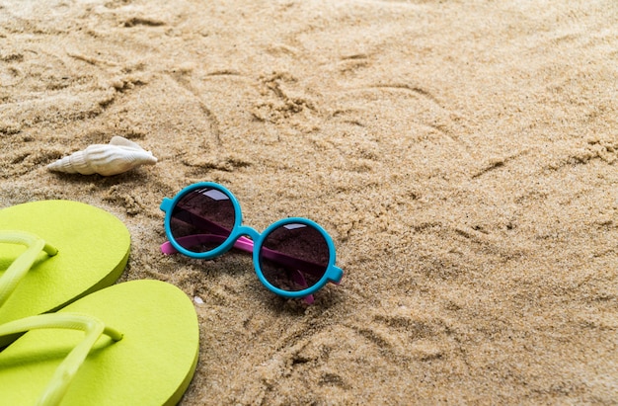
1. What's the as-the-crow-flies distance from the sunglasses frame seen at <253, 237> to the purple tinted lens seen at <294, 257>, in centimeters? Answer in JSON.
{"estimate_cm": 3}
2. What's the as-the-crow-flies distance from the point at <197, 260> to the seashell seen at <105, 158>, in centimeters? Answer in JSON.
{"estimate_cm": 11}
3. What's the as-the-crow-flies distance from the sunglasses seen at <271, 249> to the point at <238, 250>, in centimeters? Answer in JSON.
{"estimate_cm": 3}
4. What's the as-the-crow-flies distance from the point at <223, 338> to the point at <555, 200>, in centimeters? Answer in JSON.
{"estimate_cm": 26}
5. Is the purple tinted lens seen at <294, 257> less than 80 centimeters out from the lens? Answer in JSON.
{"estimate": true}
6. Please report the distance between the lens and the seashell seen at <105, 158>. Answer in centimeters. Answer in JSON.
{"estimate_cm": 62}
